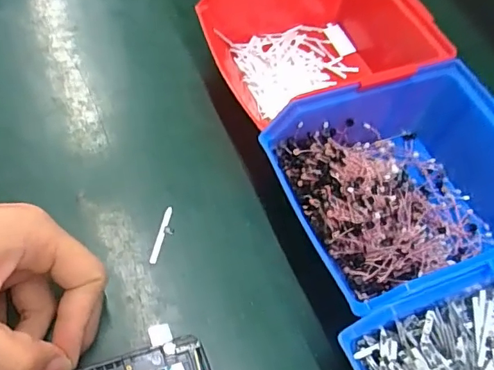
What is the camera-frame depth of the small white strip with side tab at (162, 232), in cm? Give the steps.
Opposite edges: (172, 207), (153, 265)
True span parallel to the image plane ≈ 3.7 cm
Span in pixels = √((172 − 153)² + (265 − 207)²) = 61 px
Focal length ≈ 490 px
Distance = focal length × true span ÷ span in pixels = 490 × 3.7 ÷ 61 = 29.7 cm
